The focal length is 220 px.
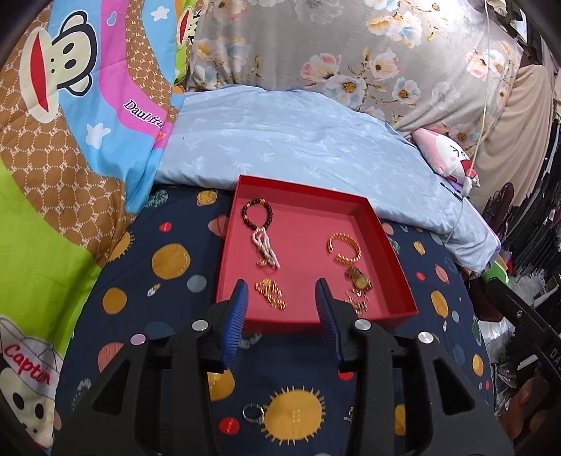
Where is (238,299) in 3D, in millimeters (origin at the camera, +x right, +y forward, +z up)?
(-21, 102, -36)

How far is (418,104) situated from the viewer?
85.3 centimetres

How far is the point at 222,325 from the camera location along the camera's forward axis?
0.261 ft

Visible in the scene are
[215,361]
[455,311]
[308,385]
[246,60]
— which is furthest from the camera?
[246,60]

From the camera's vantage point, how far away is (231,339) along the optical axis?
7.8cm

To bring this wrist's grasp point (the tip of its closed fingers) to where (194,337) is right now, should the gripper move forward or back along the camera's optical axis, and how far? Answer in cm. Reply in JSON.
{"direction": "back", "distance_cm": 6.2}

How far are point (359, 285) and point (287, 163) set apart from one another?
282mm

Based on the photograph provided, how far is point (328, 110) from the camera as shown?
88.8 centimetres

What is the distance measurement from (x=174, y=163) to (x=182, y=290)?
0.237m

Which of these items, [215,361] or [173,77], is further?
[173,77]

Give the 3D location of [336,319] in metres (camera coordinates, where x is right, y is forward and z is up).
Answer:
(0.023, 0.082, -0.038)

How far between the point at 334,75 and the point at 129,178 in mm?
1007

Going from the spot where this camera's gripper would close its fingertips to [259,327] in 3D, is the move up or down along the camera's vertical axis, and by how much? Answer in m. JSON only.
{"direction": "down", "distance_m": 0.062}

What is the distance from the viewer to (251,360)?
0.191m

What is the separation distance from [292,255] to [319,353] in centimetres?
14.4

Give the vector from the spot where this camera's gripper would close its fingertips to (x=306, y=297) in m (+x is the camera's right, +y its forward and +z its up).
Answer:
(0.033, 0.133, -0.053)

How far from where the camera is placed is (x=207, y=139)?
0.431 m

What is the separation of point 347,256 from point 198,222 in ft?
0.780

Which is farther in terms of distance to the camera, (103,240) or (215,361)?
(103,240)

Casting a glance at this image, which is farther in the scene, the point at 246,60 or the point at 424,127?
the point at 424,127

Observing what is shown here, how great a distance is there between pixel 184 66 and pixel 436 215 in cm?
101.0

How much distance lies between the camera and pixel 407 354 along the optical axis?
61mm

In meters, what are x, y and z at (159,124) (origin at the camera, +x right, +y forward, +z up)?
(-0.262, 0.373, 0.223)

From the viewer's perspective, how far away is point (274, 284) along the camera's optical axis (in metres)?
0.267

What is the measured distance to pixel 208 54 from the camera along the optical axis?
0.734 m

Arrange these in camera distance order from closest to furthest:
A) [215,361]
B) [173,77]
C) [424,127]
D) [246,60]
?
[215,361], [173,77], [246,60], [424,127]

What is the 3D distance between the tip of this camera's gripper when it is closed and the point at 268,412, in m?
0.146
